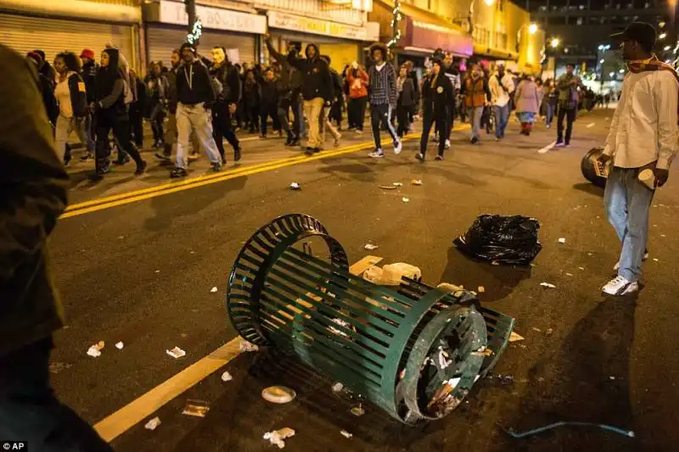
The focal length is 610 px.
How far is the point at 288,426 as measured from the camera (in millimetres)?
3031

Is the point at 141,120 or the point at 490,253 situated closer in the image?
the point at 490,253

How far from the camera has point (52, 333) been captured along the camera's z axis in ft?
6.18

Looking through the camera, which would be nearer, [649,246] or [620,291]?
[620,291]

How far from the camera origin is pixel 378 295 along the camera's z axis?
9.77 feet

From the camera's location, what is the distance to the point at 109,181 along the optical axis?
9148mm

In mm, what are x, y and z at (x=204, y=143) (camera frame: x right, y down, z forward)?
(-2128, -1294, 9641)

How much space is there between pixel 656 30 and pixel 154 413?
436 centimetres

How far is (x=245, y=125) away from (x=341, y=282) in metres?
16.1

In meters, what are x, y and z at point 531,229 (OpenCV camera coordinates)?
(1.78, 0.03, 5.68)

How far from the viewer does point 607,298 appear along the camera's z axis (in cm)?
482

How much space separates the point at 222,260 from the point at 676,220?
559 cm

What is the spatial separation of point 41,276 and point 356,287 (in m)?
1.60

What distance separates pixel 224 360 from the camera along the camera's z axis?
369cm

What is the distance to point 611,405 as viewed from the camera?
3.28 m

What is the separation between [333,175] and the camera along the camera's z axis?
32.8 ft

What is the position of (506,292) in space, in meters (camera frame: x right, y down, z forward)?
(1.35, 0.54, 4.97)

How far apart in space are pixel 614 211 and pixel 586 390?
1.99 m

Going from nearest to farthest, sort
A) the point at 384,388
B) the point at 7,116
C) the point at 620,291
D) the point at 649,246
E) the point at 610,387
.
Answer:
the point at 7,116, the point at 384,388, the point at 610,387, the point at 620,291, the point at 649,246

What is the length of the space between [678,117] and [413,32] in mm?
24515

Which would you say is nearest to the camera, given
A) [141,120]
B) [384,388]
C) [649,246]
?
[384,388]

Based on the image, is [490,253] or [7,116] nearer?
[7,116]

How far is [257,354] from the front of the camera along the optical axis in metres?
3.76
